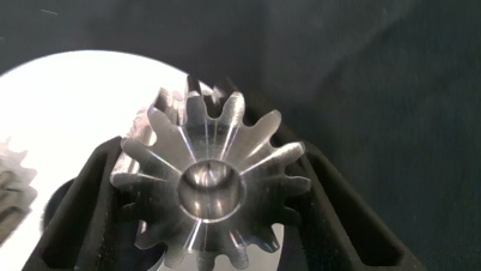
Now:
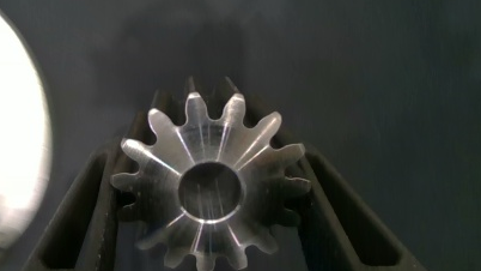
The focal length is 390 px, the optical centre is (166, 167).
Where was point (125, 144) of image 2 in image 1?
moved
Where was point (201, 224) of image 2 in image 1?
moved
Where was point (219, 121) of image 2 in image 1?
moved
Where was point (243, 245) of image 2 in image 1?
on the gripper
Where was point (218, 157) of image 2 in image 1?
moved
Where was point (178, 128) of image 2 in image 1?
moved
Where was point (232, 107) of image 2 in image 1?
moved
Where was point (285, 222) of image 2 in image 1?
on the gripper
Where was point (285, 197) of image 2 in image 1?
on the gripper
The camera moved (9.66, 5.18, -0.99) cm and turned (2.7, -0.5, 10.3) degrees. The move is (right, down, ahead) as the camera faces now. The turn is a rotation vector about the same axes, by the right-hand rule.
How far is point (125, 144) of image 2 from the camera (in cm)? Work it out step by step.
In image 1: it moved, so can't triangulate
Depth by eye ≈ 9.6 cm
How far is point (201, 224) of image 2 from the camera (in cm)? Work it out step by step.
In image 1: it moved, so can't triangulate
Depth by eye ≈ 9.6 cm
